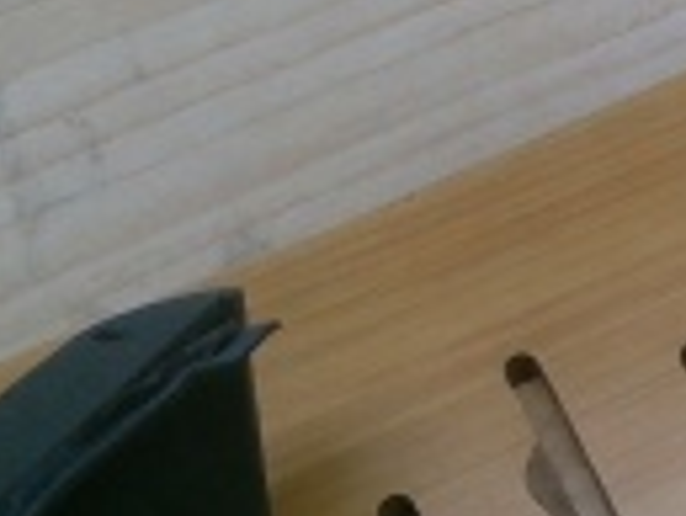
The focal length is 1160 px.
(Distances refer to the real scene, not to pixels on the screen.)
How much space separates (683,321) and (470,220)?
0.080 ft

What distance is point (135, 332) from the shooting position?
87 millimetres

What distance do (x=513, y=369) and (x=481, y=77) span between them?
42 mm

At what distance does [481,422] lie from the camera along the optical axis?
105 millimetres

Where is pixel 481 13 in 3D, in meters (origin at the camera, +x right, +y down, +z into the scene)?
(0.017, -0.030, 0.141)

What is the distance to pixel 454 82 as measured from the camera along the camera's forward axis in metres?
0.136

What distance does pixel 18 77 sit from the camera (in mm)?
151

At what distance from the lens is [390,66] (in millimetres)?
140

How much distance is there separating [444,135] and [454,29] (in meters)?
0.016

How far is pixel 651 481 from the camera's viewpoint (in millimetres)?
97

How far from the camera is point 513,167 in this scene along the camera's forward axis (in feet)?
0.391

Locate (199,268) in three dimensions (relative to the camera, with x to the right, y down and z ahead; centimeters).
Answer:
(-1.4, 0.1, 13.1)

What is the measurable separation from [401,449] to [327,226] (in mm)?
33

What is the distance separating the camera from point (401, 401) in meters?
0.108

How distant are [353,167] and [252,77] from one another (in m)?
0.019

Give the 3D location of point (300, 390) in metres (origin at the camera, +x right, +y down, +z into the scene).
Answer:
(-0.003, 0.012, 0.111)

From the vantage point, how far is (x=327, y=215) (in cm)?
13.0
